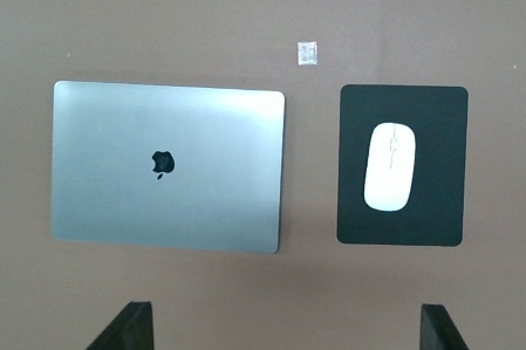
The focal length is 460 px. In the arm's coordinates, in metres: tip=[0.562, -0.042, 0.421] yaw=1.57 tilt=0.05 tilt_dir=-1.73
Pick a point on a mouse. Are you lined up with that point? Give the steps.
Mouse: at (391, 167)
Going straight down, the gripper lands at: (325, 164)
Gap right in the image ≈ 0.086 m
Gap up in the image ≈ -0.006 m
Image right, in the arm's axes = (cos(yaw), sin(yaw)) = (cos(1.57), sin(1.57)) = (0.001, 1.000)
Image up, in the arm's axes = (-sin(yaw), cos(yaw)) = (-1.000, 0.001)
Move = gap right · image right + gap up · image up = 0.086 · (0.001, 1.000) + (-0.006) · (-1.000, 0.001) = (0.006, 0.086) m
Target = tip + move = (0.562, -0.042) + (0.006, 0.086) = (0.568, 0.044) m
Distance to move = √(0.006² + 0.086²) = 0.086 m
Lined up (within 0.02 m)? 0.086 ≥ 0.02, so no
